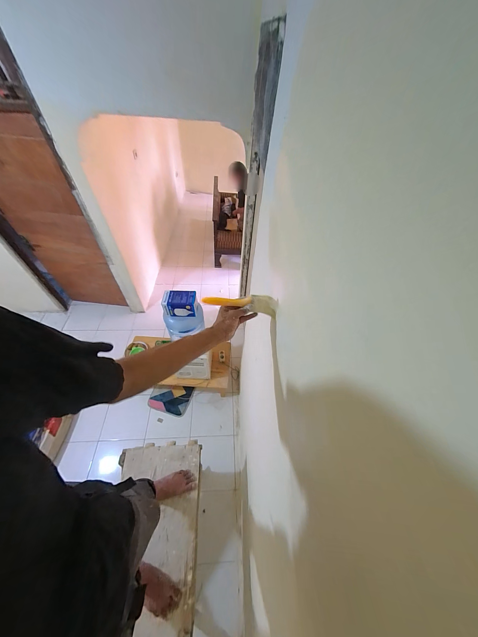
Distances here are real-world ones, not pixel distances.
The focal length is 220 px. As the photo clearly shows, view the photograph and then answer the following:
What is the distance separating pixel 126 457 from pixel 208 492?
0.945m

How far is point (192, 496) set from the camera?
39.98 inches

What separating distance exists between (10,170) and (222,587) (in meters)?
2.986

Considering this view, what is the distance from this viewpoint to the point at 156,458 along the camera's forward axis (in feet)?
3.568

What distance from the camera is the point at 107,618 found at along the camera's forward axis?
0.306m

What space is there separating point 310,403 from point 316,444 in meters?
0.249

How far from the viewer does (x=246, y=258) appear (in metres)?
2.137

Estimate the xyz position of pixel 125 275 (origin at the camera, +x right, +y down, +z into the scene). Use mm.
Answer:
(-1110, -420, 2184)

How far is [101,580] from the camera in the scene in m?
0.325

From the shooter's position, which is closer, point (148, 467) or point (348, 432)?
point (148, 467)

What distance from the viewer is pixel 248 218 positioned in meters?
1.800

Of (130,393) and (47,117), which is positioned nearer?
(130,393)

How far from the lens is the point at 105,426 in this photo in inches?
74.94

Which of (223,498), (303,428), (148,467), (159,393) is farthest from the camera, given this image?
(159,393)

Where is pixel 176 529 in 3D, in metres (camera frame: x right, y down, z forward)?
(-0.269, 0.913, 0.963)

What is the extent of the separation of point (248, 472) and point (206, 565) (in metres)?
0.570

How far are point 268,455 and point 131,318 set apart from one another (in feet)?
6.665

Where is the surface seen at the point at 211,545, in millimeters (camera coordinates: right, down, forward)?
(-189, 1548, 1515)

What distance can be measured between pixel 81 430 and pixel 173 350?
201.2 centimetres

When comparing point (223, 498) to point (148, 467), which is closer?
point (148, 467)

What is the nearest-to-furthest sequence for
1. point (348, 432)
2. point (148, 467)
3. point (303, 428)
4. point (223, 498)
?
1. point (148, 467)
2. point (348, 432)
3. point (303, 428)
4. point (223, 498)

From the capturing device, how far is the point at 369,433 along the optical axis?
1.148 m

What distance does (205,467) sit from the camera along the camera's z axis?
179.6cm
